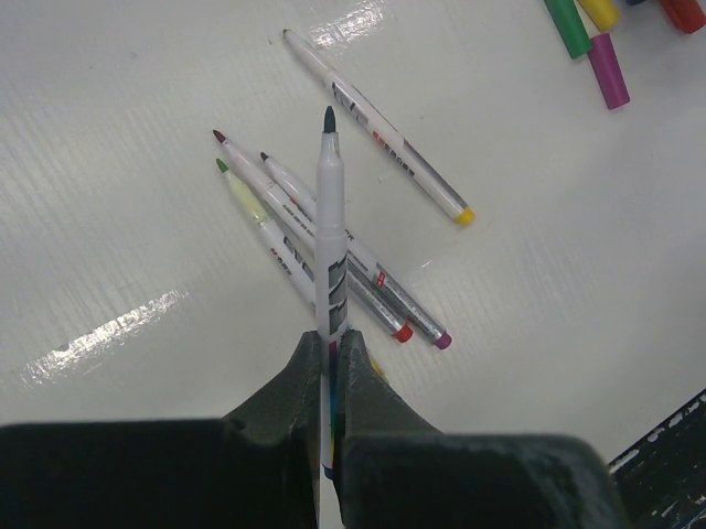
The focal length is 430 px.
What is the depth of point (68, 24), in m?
0.179
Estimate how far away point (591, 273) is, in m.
0.249
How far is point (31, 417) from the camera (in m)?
0.179
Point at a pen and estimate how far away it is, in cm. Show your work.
Position in the image: (346, 94)
Edges: (284, 30), (470, 222)
Apparent size = sqrt((470 - 284)^2 + (222 - 30)^2) = 267 px
Actual size: about 12.9 cm
Depth = focal length * actual size / apparent size = 430 * 12.9 / 267 = 20.8 cm
